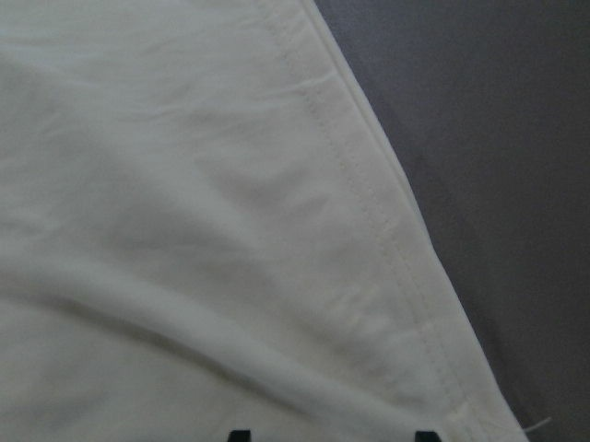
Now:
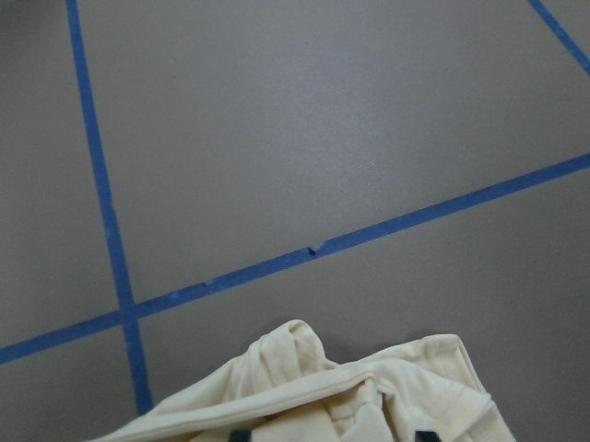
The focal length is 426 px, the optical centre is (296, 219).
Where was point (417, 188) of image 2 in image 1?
out of view
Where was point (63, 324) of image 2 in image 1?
out of view
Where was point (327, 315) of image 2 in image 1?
out of view
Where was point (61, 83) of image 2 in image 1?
out of view
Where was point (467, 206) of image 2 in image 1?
out of view
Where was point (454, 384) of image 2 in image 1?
out of view
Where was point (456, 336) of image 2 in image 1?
out of view
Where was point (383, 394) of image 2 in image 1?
out of view
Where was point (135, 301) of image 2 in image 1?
out of view
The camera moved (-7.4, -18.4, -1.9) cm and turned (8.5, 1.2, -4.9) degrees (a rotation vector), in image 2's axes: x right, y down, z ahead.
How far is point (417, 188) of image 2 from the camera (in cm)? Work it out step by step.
In image 1: out of view, so can't triangulate
Estimated depth ~ 30.6 cm
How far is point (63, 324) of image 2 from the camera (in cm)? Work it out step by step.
In image 1: out of view, so can't triangulate
Estimated depth ~ 27.6 cm
